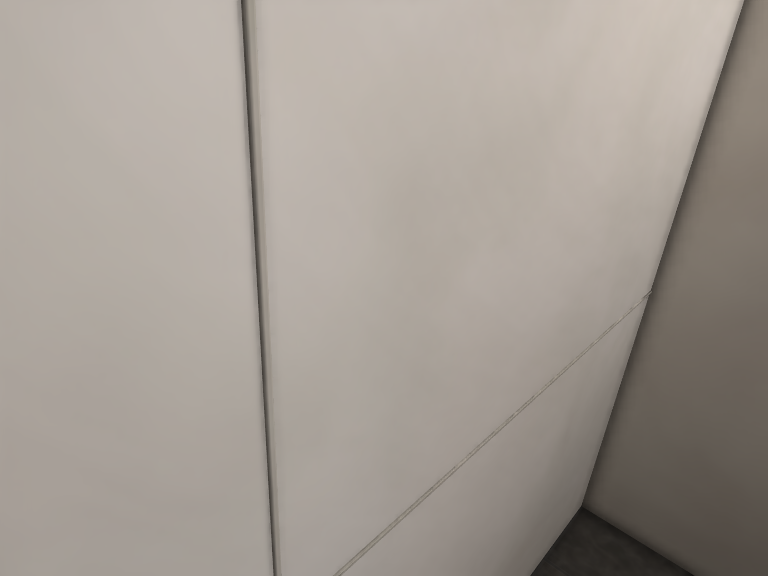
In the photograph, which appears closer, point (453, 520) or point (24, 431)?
point (24, 431)

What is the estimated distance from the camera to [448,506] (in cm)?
60.8

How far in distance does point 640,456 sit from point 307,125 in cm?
115.8

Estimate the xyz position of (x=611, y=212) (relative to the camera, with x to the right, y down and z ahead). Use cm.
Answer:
(29.7, -9.9, 67.9)

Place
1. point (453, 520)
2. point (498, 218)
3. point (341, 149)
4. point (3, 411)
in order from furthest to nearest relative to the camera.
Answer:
point (453, 520) → point (498, 218) → point (341, 149) → point (3, 411)

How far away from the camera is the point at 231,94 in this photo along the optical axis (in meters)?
0.231

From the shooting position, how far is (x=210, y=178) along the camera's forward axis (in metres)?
0.237

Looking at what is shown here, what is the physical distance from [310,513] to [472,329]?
0.216 metres

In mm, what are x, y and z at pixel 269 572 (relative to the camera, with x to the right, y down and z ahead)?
(-84, 209, 381)

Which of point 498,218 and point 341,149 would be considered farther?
point 498,218

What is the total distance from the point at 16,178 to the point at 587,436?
1.086m

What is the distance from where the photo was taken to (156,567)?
0.296m

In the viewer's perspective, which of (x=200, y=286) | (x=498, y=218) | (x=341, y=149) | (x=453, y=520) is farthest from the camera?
(x=453, y=520)

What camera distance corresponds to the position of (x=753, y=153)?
2.785 ft

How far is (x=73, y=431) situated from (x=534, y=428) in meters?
0.653

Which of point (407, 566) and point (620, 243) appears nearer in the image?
point (407, 566)

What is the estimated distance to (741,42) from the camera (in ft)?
2.683

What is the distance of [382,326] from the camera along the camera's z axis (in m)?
0.380

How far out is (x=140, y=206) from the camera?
0.218 metres

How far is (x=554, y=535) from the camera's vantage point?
3.823ft

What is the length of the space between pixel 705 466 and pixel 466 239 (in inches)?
37.23

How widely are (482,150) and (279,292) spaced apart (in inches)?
7.94

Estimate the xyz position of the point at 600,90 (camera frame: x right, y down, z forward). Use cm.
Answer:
(21.7, -19.8, 52.1)
